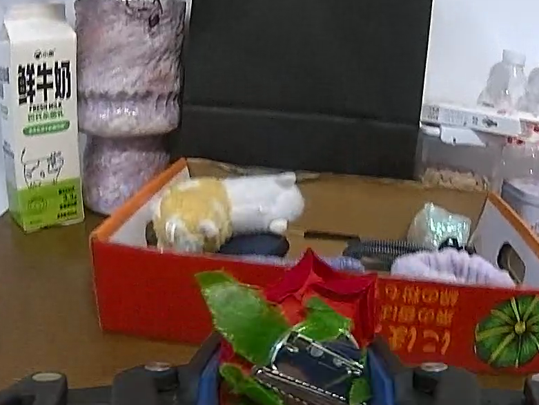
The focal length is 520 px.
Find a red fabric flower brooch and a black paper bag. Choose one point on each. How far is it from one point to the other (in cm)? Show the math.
Red fabric flower brooch: at (300, 365), depth ≈ 12.2 cm
Black paper bag: at (307, 56), depth ≈ 52.0 cm
Gap across the image ≈ 20.4 cm
Depth gap = 52.0 - 12.2 = 39.8 cm
Distance = sqrt(gap across the image^2 + depth gap^2) = sqrt(20.4^2 + 39.8^2) = 44.7 cm
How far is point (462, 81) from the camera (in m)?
0.656
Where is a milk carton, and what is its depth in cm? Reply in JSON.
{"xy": [41, 116], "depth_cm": 46.8}
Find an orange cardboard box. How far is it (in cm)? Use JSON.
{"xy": [438, 323], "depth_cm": 32.0}
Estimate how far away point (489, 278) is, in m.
0.360
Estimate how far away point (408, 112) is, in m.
0.539
